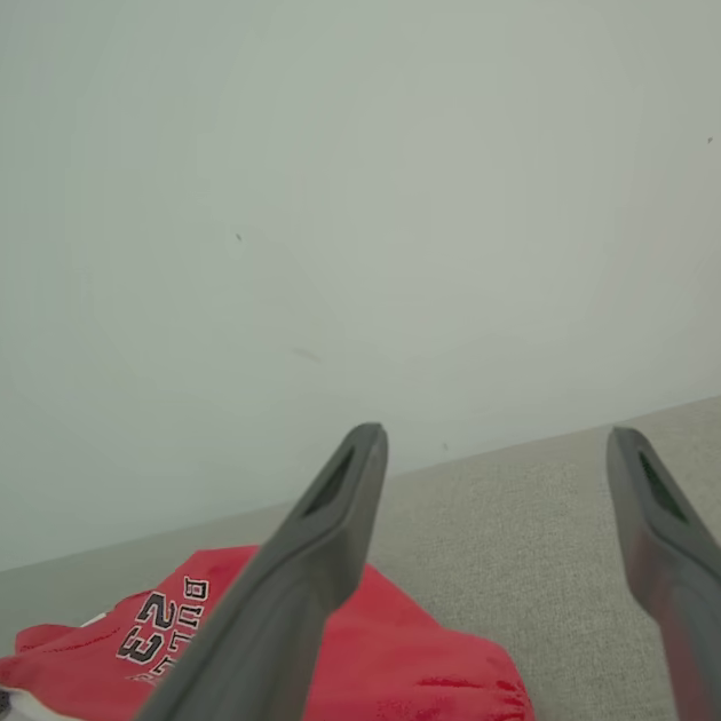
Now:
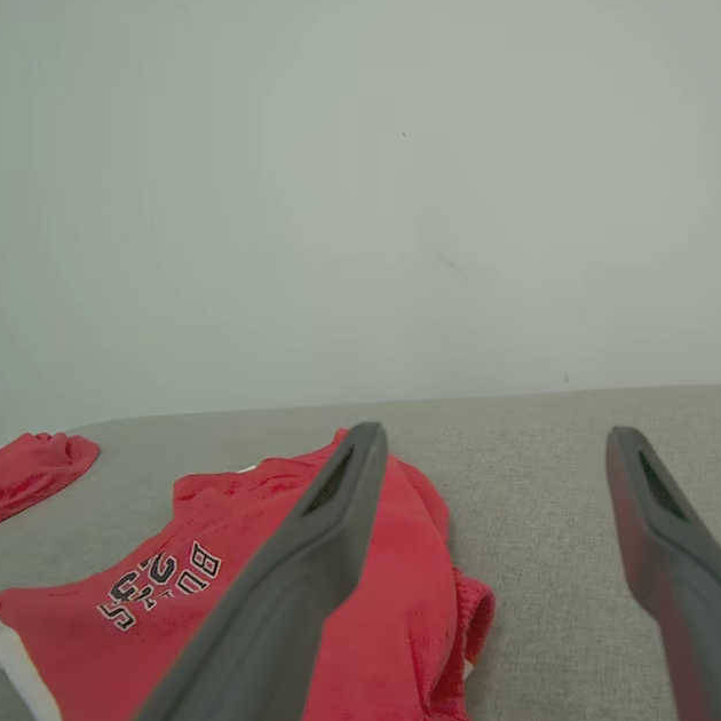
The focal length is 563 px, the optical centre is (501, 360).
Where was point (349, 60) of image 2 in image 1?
[175, 170]
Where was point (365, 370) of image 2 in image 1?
[239, 476]
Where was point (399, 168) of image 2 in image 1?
[243, 269]
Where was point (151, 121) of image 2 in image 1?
out of view
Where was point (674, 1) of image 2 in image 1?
[478, 91]
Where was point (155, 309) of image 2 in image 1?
out of view
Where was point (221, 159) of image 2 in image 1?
[48, 283]
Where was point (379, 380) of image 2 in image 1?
[255, 484]
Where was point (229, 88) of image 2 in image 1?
[49, 211]
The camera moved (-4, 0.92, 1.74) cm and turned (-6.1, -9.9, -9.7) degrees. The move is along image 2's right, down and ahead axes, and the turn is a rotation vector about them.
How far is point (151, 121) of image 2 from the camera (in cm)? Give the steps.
In image 1: out of view, so can't triangulate
Depth: about 74.1 cm
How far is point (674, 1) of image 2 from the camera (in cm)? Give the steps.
In image 1: (478, 91)
Lens distortion: too large to triangulate
Depth: about 55.3 cm
